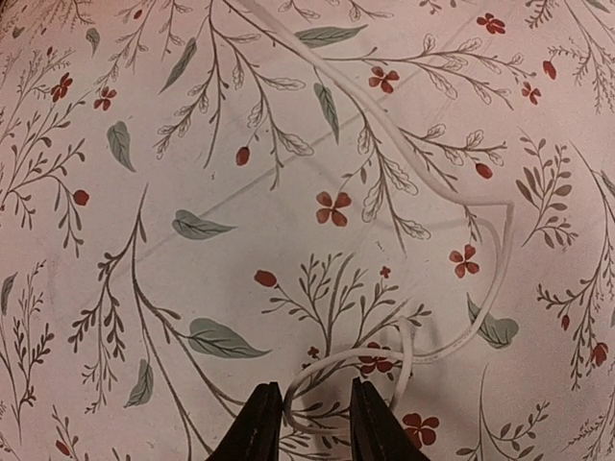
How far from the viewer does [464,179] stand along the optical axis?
0.120 meters

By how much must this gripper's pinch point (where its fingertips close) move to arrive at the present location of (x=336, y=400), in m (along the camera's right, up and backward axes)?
(0.009, -0.011, -0.016)

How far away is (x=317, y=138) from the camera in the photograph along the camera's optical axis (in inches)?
5.00

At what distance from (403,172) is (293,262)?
54 millimetres

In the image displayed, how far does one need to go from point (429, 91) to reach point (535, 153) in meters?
0.056

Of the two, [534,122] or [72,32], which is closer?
[534,122]

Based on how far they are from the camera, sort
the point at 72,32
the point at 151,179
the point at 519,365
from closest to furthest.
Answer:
the point at 519,365 < the point at 151,179 < the point at 72,32

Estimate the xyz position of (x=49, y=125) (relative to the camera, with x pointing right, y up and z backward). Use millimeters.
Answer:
(-150, 60, -142)

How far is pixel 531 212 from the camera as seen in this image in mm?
115

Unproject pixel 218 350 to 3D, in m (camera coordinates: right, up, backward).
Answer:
(-0.034, -0.046, -0.116)

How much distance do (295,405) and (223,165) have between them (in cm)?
9.8

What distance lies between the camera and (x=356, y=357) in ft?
0.366

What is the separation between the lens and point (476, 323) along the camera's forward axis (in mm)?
110

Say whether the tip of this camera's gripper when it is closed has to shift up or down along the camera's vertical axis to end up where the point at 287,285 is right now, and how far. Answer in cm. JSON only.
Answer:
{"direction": "up", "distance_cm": 3.2}

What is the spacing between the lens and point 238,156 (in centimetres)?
12.8

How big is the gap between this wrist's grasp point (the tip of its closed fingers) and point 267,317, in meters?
0.035

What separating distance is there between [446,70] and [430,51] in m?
0.013

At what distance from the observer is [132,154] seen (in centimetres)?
13.3

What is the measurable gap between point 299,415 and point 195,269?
0.225ft

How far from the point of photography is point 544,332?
10.6cm

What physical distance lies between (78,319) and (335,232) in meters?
0.123

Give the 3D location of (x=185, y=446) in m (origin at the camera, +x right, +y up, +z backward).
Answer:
(-0.051, -0.090, -0.109)

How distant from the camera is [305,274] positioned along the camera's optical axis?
0.118 meters

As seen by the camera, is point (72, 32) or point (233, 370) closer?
point (233, 370)

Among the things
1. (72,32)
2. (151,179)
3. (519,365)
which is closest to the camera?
(519,365)

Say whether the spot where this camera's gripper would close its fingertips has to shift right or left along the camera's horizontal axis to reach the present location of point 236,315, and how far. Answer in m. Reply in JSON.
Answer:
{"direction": "left", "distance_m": 0.028}

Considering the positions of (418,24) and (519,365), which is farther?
(418,24)
